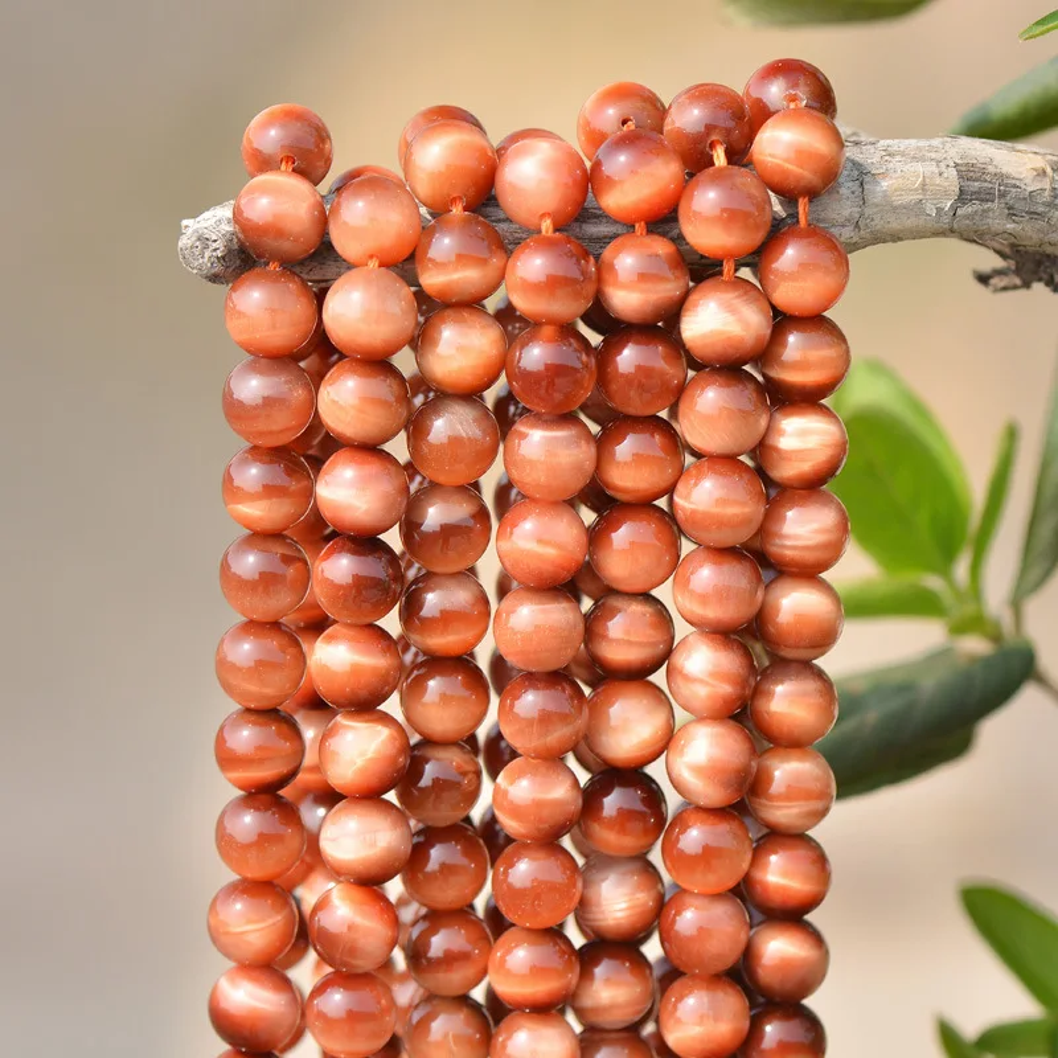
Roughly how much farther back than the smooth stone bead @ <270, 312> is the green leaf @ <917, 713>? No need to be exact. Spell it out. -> forty-two millimetres
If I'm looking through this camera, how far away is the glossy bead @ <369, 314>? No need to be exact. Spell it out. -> one hundred sixty-three millimetres
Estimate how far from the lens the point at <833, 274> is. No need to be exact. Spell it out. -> one hundred sixty-five millimetres
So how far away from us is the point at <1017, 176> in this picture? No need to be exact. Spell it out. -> one hundred seventy-seven millimetres
